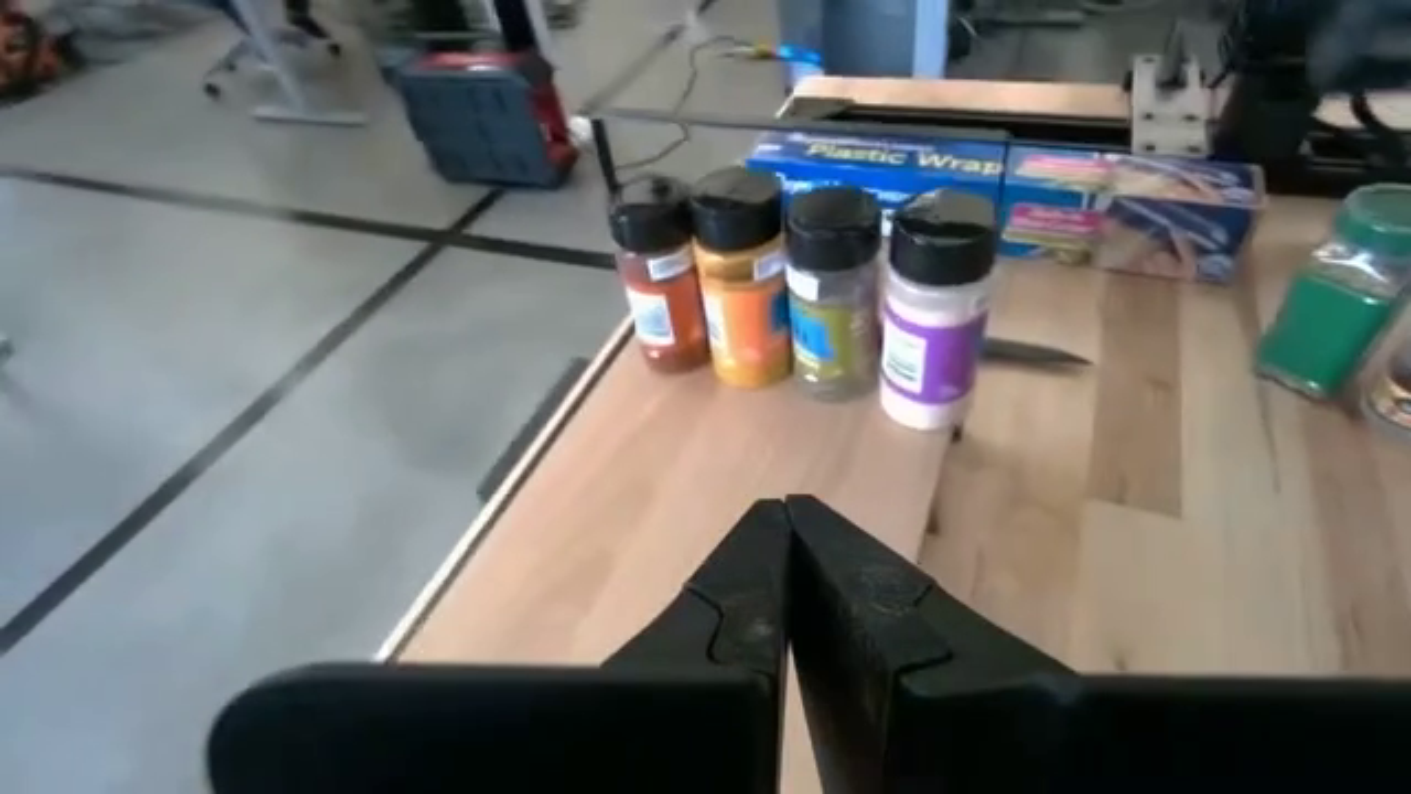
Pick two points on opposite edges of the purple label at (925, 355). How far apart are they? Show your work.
Physical span ≈ 4.1 cm
Endpoints: (883, 351), (975, 360)
Span in the image = sqrt((975 - 883)^2 + (360 - 351)^2) = 92 px
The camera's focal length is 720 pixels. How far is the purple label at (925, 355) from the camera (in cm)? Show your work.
Depth = focal length * physical span / span in the image = 720 * 4.1 / 92 = 32.1 cm
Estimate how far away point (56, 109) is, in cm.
360.1
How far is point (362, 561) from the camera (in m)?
1.393
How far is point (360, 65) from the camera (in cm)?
341.8
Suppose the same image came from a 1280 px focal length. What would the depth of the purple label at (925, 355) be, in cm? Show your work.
Depth = focal length * physical span / span in the image = 1280 * 4.1 / 92 = 57.0 cm
